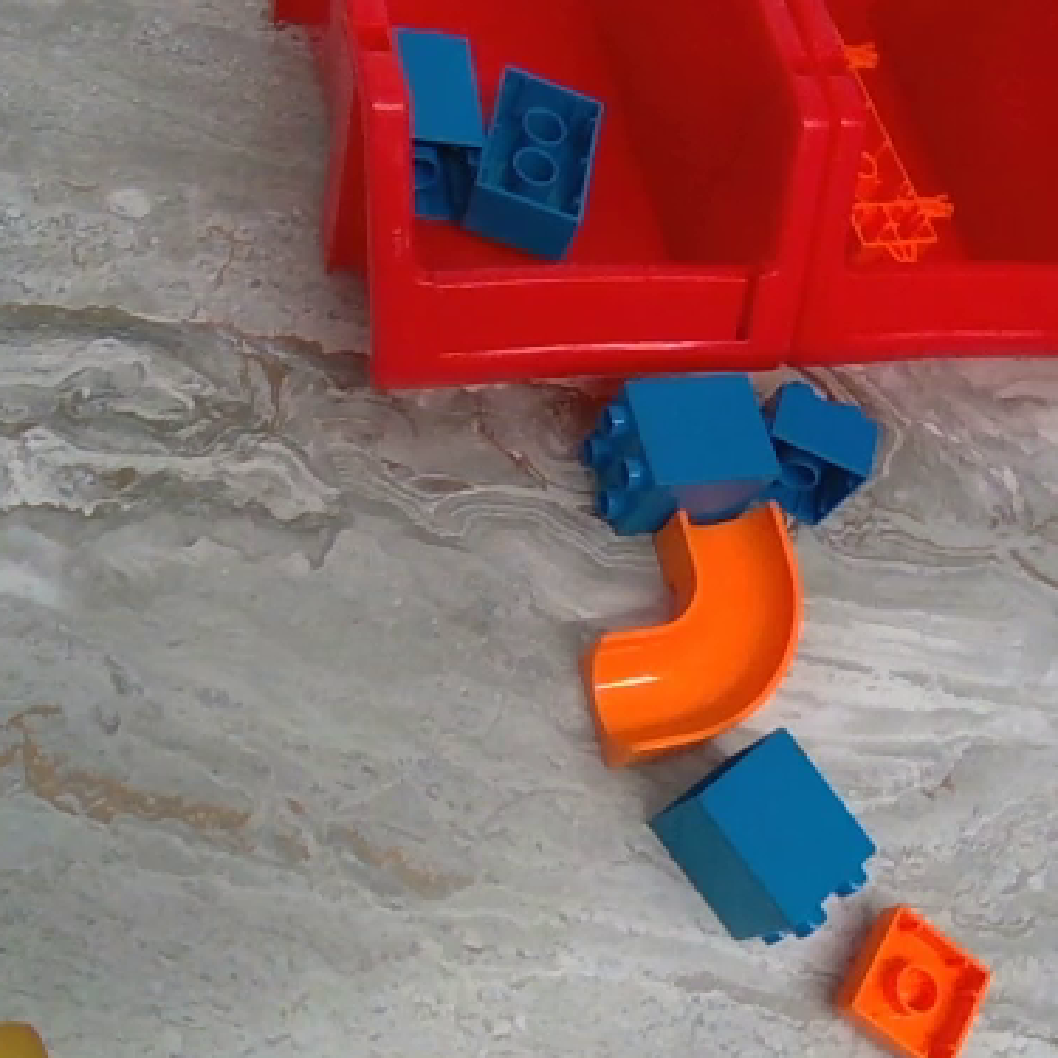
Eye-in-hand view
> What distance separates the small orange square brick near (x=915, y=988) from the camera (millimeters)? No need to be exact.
It's roughly 289 millimeters from the lens.
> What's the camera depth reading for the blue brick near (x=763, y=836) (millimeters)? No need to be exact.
Its depth is about 264 millimeters.
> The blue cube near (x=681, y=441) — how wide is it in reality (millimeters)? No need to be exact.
49 millimeters, roughly.
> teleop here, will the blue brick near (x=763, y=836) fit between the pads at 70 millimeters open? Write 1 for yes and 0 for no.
1
